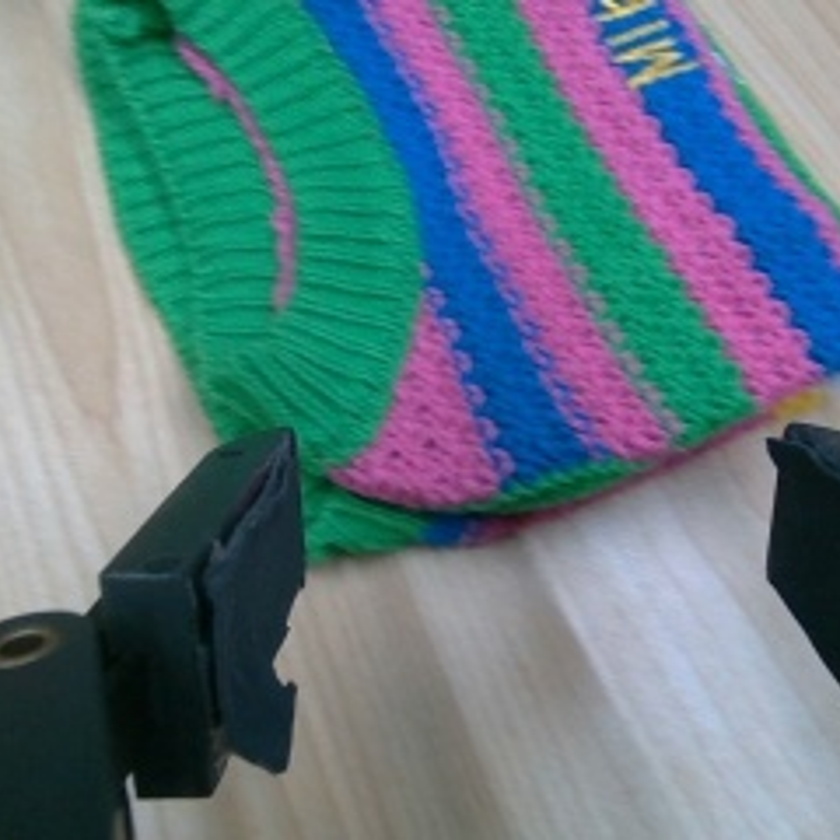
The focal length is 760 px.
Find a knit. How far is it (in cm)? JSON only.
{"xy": [505, 271], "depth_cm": 14.1}
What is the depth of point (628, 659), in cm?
13.6
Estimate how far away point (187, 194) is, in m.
0.147
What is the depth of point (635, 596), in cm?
14.1
